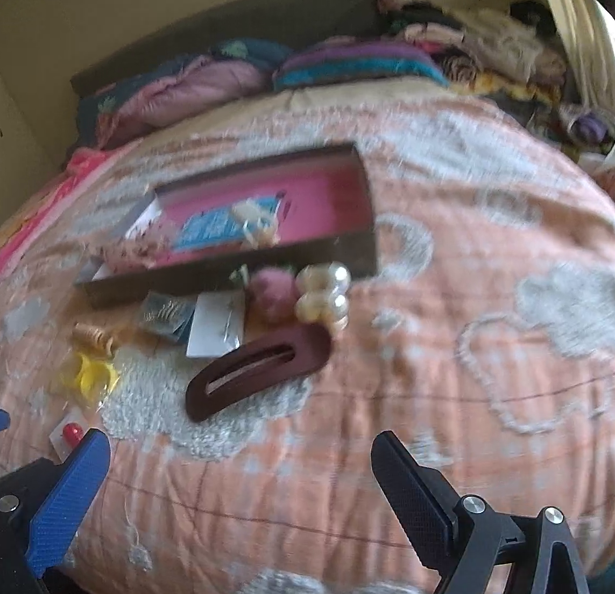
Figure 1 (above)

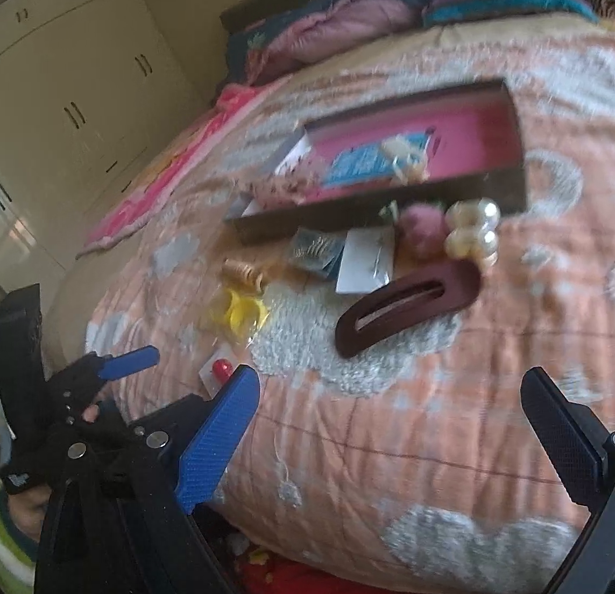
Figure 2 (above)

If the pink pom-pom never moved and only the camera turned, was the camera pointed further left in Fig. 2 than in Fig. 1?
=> Yes.
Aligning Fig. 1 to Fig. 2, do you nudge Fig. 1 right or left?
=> Right.
